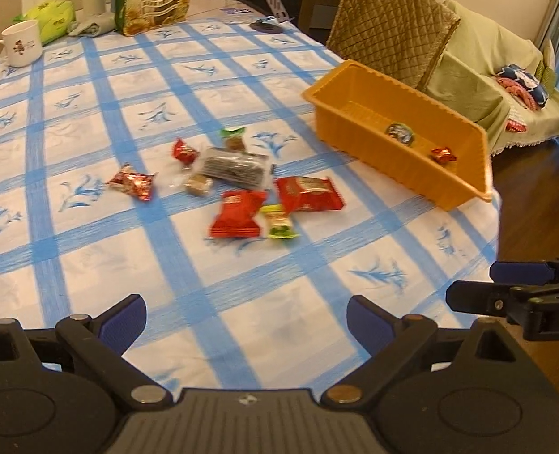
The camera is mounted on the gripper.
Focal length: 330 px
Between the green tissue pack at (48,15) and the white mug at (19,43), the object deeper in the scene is the green tissue pack.
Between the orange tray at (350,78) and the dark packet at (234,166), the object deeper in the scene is the orange tray.
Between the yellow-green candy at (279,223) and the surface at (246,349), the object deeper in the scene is the yellow-green candy at (279,223).
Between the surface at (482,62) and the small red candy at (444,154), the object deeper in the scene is the surface at (482,62).
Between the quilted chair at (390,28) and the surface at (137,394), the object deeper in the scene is the quilted chair at (390,28).
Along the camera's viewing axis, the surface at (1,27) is 79.9 cm out.
